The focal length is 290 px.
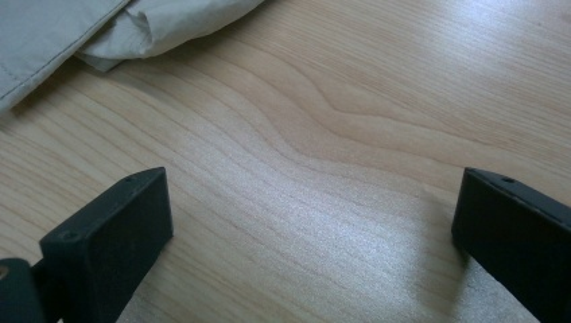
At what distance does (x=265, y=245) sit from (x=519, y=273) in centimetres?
6.6

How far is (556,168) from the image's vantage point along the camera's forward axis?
0.106m

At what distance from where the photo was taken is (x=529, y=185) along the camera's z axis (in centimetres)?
10.3

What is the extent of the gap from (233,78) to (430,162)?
3.38 inches

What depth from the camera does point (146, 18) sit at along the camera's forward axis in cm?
11.4

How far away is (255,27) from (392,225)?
10.9 centimetres

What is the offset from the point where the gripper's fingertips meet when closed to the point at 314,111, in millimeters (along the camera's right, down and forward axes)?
(3, -27, 6)

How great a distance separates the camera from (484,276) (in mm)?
90

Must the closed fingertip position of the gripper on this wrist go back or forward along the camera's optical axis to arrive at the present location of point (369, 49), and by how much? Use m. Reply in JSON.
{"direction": "forward", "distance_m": 0.022}

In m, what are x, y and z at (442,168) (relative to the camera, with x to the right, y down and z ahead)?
(0.057, 0.003, 0.106)

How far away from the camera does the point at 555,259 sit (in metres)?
0.058

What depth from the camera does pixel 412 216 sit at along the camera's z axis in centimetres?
9.9

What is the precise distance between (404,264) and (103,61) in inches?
5.67

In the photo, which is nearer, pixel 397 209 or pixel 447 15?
pixel 397 209

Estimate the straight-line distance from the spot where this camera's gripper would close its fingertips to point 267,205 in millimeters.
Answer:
21

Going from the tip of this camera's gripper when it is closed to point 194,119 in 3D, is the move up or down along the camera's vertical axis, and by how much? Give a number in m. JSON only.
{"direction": "up", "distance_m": 0.023}

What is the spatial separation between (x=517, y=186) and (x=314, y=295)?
0.061 m

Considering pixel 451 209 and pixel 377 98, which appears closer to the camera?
pixel 451 209

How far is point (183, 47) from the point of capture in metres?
0.135

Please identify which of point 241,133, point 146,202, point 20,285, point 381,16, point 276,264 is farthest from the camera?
point 381,16

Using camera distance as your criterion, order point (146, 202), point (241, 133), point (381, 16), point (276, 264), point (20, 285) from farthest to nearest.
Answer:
1. point (381, 16)
2. point (241, 133)
3. point (276, 264)
4. point (146, 202)
5. point (20, 285)

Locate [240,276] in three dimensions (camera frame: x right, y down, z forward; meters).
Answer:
(-0.014, 0.036, 0.090)

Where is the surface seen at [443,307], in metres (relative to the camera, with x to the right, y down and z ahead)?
(0.047, 0.043, 0.086)

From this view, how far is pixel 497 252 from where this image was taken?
0.070m

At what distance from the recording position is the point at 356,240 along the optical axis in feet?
0.312

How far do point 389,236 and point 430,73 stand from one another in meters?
0.076

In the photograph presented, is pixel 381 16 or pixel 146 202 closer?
pixel 146 202
